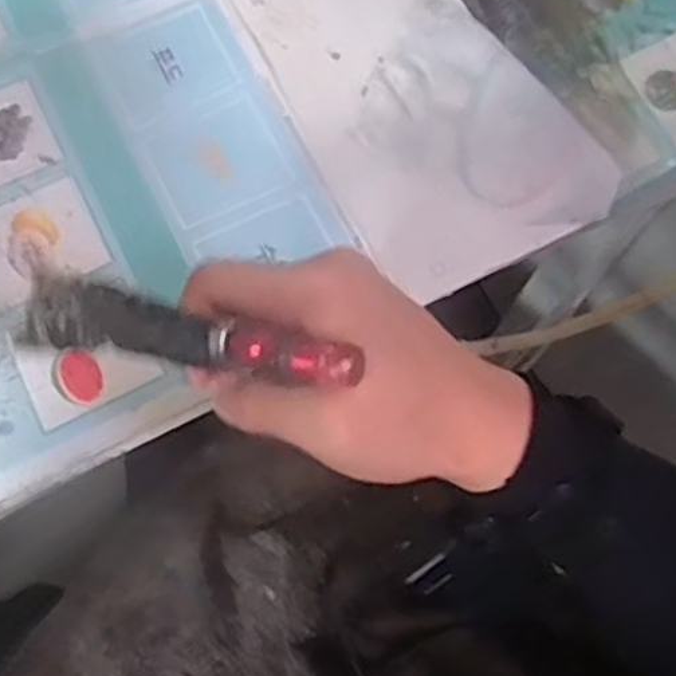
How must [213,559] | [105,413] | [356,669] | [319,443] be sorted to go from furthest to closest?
[213,559] → [356,669] → [105,413] → [319,443]

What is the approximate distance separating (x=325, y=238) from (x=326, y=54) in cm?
12.0

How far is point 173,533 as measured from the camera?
2.116ft

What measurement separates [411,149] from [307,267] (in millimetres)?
205

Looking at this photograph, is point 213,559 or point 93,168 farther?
point 213,559

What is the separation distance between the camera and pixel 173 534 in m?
0.645

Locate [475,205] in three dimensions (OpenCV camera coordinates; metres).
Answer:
(0.078, -0.076, 0.492)

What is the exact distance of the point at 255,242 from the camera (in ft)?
1.584

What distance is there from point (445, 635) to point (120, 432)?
275 millimetres

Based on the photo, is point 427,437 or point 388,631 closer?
point 427,437

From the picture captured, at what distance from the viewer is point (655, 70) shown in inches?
20.54

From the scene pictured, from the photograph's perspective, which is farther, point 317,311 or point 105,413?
point 105,413

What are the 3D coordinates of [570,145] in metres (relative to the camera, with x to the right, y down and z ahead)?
(0.135, -0.112, 0.498)

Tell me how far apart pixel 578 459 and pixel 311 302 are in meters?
0.129

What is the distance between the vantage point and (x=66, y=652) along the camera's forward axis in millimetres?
635

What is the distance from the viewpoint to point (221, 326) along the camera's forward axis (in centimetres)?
29.9

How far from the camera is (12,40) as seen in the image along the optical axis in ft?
1.710

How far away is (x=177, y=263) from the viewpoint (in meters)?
0.477

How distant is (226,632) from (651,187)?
0.421 m

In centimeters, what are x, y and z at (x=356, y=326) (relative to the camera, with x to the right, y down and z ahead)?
(0.7, -0.4, 31.4)

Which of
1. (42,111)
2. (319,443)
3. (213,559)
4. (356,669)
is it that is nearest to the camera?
(319,443)

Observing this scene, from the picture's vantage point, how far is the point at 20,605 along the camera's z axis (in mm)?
707
